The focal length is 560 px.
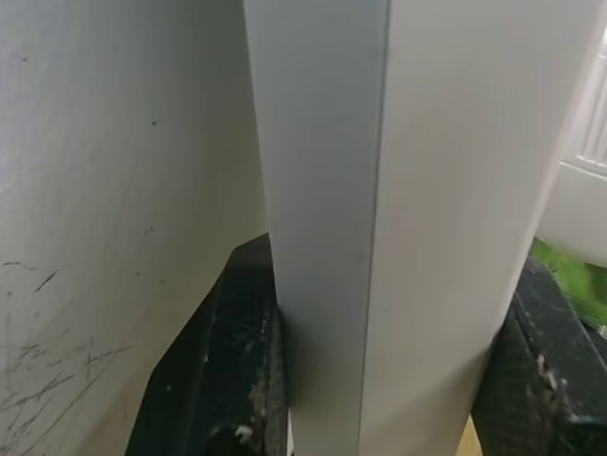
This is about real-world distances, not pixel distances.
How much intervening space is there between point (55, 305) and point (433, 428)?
2.27 inches

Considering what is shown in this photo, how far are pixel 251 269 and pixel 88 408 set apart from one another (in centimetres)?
4.4

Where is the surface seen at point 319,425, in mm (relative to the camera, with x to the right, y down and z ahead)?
(2, 29, 83)

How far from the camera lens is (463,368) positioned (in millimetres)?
71

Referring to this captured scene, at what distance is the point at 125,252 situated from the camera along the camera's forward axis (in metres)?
0.093

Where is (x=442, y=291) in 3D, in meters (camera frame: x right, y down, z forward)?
(0.015, 0.007, 0.062)

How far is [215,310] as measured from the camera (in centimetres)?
6.9

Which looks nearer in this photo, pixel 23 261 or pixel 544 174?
pixel 544 174

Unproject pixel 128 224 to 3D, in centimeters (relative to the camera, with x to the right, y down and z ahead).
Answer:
(-2.9, -0.1, 9.1)

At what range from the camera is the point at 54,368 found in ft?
0.286

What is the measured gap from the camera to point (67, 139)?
0.077 meters

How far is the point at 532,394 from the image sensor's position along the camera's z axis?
6.2 cm

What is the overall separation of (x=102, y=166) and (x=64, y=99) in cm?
1.2

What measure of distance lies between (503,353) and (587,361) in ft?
0.034

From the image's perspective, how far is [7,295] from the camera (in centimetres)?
7.6

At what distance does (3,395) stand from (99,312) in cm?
1.8

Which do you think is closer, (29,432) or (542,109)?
(542,109)

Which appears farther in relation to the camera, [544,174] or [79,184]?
[79,184]

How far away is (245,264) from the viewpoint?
0.249 ft

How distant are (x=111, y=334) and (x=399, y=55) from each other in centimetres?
7.1

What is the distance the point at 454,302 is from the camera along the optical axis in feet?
0.206
